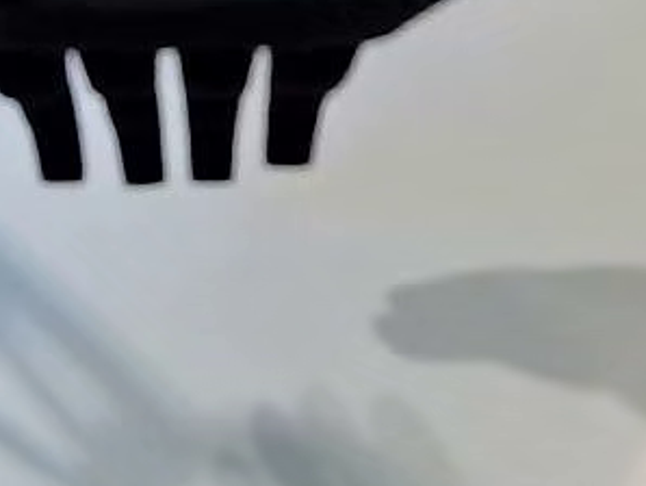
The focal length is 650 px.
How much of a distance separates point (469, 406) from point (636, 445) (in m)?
0.055

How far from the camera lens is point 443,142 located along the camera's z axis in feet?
0.854

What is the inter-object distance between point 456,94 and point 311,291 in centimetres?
9.7

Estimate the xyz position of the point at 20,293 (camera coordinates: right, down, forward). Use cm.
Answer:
(-15.5, 2.7, 31.6)

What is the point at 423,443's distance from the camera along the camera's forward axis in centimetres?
28.3

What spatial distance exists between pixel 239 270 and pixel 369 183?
0.068 m

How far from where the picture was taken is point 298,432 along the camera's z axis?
296 mm

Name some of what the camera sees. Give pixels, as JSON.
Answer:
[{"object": "bare wall", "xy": [536, 96]}]

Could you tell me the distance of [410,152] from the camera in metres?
0.263

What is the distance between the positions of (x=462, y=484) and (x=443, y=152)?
13.1cm

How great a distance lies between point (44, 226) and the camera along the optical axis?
0.306 m

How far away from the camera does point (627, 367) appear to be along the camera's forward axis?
26.1 cm

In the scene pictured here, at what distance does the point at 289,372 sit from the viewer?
29.1 centimetres

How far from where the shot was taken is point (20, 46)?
0.231 ft

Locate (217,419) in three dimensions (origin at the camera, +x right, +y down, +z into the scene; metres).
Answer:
(-0.049, 0.081, 0.304)
